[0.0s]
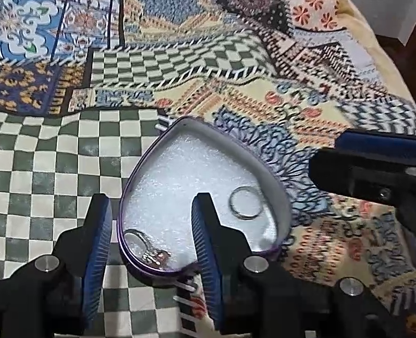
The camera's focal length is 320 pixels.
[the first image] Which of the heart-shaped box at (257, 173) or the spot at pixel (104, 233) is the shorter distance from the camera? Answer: The spot at pixel (104, 233).
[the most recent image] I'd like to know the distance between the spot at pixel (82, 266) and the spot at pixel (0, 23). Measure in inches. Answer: 14.4 inches.
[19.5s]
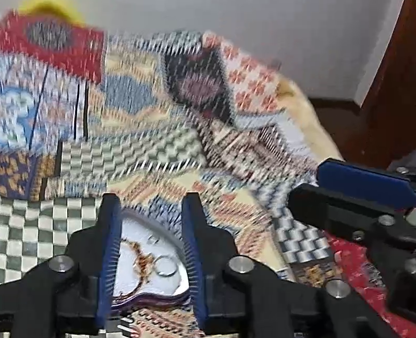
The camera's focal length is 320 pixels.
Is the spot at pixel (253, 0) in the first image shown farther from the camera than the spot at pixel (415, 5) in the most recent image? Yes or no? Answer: No.
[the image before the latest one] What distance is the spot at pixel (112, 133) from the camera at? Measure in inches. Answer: 8.6 inches.
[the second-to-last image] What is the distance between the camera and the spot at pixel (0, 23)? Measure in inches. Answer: 11.7 inches.
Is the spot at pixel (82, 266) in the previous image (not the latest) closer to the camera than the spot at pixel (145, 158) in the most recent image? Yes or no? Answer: Yes.
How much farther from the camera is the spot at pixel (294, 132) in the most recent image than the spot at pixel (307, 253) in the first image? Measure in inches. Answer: 18.6 inches.
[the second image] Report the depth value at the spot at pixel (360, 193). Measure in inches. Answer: 6.1 inches.
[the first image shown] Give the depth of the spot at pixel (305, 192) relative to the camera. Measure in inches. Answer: 8.9 inches.
